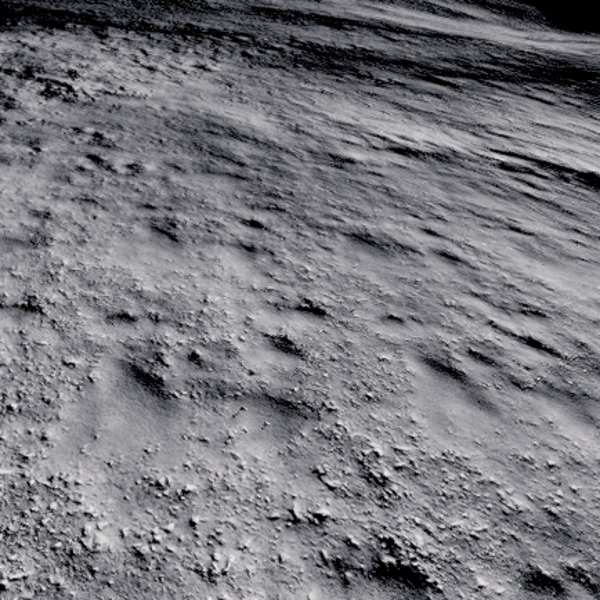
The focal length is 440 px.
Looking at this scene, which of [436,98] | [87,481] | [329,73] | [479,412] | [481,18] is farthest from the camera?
[481,18]

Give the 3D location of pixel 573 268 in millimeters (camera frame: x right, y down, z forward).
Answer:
(6092, -653, 9978)

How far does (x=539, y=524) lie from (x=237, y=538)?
3082 millimetres

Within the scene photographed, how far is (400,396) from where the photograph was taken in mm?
5693

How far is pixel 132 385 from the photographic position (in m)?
5.25

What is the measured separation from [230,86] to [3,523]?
23.0 metres

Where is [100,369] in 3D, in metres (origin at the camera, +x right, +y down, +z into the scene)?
(-2.46, 0.88, 5.39)

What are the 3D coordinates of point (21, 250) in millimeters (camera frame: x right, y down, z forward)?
(-4717, -798, 7591)

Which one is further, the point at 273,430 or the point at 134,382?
the point at 134,382

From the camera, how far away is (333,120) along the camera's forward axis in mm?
19480

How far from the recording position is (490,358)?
6641 millimetres

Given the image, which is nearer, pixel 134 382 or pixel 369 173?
pixel 134 382

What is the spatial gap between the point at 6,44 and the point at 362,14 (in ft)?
130

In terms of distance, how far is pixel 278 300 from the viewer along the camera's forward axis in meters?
7.24

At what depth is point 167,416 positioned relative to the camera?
4906mm

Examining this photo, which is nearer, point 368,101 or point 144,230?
point 144,230

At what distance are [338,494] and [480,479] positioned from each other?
65.2 inches

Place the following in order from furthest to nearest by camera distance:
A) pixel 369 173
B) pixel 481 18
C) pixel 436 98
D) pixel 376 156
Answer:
pixel 481 18
pixel 436 98
pixel 376 156
pixel 369 173

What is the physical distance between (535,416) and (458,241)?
5.48m

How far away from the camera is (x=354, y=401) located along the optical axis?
18.0ft

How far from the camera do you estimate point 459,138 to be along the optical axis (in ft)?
64.5

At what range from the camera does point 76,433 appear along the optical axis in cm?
456

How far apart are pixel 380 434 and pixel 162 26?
42043 millimetres
